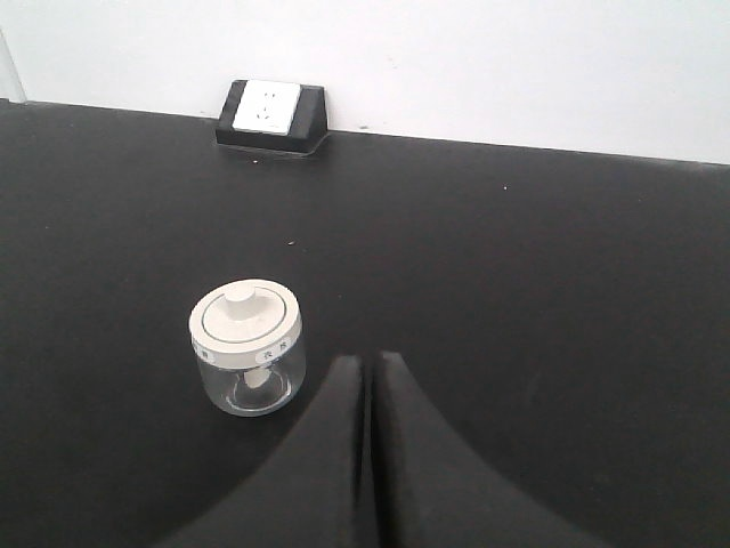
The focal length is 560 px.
Depth estimate for the surface at x=78, y=94, please. In cm, please. Use a full sentence.
The depth of the surface at x=78, y=94 is 97.0 centimetres.
Depth estimate for the surface at x=577, y=163, please. In cm, please. Use a full sentence.
The depth of the surface at x=577, y=163 is 75.9 centimetres.
Depth estimate for the surface at x=241, y=377, please. In cm, please. Use a full sentence.
The depth of the surface at x=241, y=377 is 39.4 centimetres.
Depth estimate for the surface at x=561, y=226, please. In cm, please. Use a full sentence.
The depth of the surface at x=561, y=226 is 63.9 centimetres.
